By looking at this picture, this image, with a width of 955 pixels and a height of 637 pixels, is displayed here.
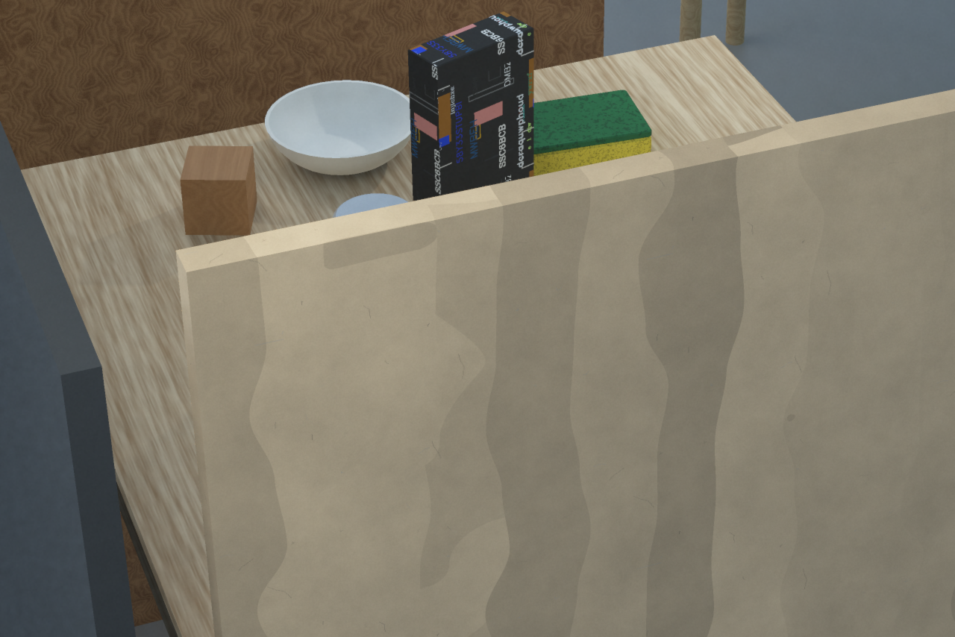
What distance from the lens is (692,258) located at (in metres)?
1.27

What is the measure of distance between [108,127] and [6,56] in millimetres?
126

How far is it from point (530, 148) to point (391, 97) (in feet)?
0.62

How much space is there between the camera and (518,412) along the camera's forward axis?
1.28 meters

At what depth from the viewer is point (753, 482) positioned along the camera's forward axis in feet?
4.49

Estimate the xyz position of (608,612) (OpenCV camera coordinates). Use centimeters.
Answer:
(7.3, 16.5, 138.5)

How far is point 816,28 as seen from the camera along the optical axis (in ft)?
12.22

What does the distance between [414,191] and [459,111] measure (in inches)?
3.34

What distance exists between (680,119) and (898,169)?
75.9 centimetres

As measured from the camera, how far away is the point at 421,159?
5.996ft

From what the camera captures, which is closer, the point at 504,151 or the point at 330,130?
the point at 504,151

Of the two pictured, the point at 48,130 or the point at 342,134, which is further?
the point at 48,130

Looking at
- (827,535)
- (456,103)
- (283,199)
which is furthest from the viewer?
(283,199)

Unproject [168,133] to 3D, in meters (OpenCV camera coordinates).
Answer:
(-0.292, -0.175, 2.334)

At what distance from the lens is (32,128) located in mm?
2281

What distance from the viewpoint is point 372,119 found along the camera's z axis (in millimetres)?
2018

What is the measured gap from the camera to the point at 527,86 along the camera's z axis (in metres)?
1.83
